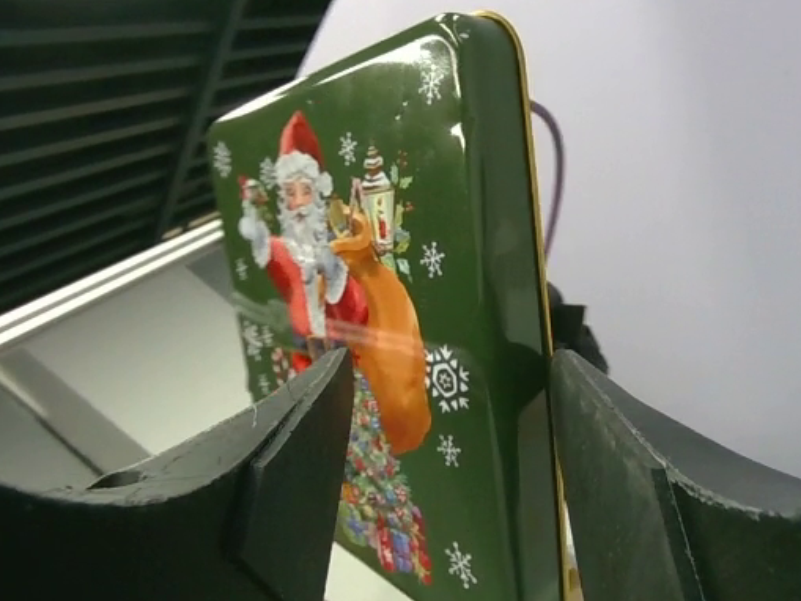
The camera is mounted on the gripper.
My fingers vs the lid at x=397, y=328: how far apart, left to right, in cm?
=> left by 1.5 cm
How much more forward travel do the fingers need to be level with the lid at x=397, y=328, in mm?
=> 23 mm
